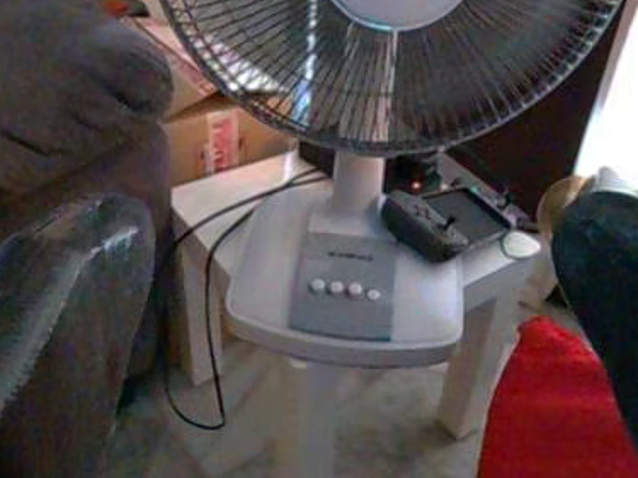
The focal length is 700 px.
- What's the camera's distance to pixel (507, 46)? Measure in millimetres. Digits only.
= 502
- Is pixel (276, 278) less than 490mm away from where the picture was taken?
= Nope
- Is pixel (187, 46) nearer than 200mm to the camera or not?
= Nope
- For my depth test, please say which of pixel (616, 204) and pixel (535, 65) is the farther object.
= pixel (535, 65)
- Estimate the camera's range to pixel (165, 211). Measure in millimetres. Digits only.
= 865
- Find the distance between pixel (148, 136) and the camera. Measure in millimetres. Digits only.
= 785
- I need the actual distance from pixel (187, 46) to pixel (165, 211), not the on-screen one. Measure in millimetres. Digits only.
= 381
